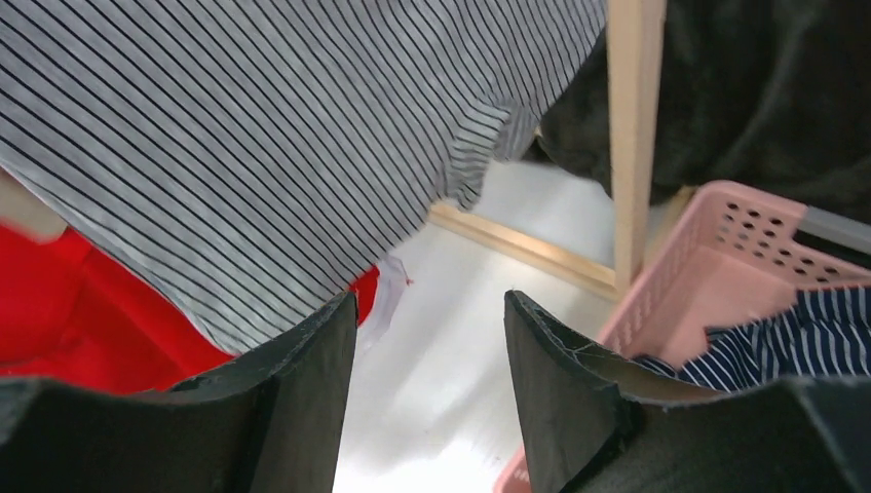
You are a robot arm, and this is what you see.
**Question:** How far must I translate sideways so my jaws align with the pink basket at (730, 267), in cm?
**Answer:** 25.8 centimeters right

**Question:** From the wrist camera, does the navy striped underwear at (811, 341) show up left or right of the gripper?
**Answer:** Right

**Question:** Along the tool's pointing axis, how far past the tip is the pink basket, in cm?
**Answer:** About 14.5 centimeters

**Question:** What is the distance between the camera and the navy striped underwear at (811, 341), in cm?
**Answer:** About 27.3 centimeters

